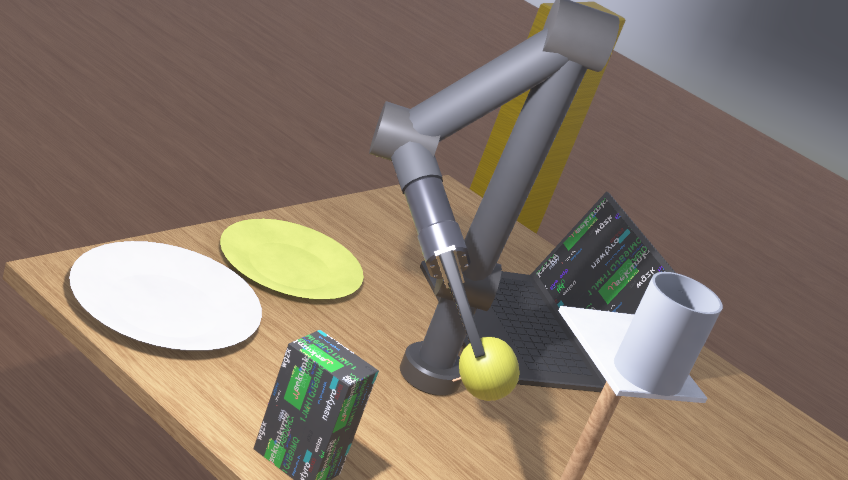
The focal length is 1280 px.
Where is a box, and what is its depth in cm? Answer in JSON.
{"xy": [315, 408], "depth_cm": 148.0}
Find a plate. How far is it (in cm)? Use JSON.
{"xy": [165, 295], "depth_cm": 177.6}
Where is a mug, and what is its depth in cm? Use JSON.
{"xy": [667, 333], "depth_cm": 130.7}
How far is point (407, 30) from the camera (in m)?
5.54
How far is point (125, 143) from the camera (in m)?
3.72
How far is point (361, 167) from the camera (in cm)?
412.3
